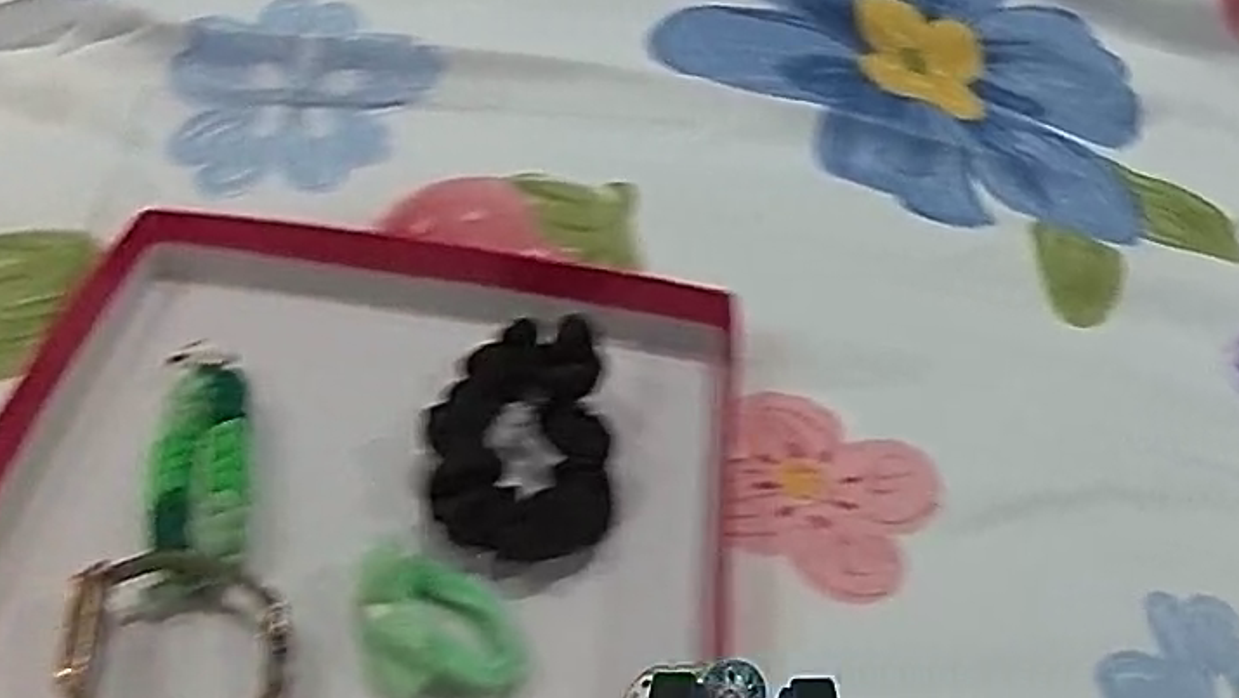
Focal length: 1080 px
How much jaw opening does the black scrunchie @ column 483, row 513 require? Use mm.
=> 53mm
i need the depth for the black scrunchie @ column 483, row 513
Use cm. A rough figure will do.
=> 29cm
